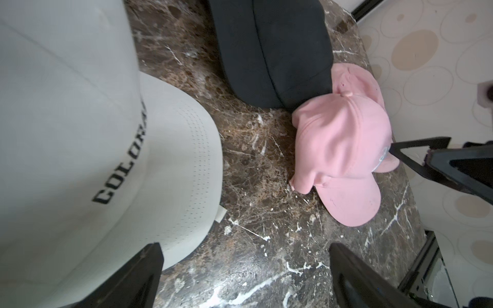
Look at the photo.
[request] Relative to the pink cap at x=341, y=123, is a leftward gripper move in the camera view a move away from or toward it?
[reply] away from
[request] A gripper sweeps horizontally across the image from the right edge to the left edge. Which does it pass first, the white brim at x=168, y=216 or the pink cap at x=341, y=123?
[reply] the pink cap
[request] In a 180-degree rotated copy of this photo, is the gripper to the left of the white brim at x=168, y=216?
[reply] yes
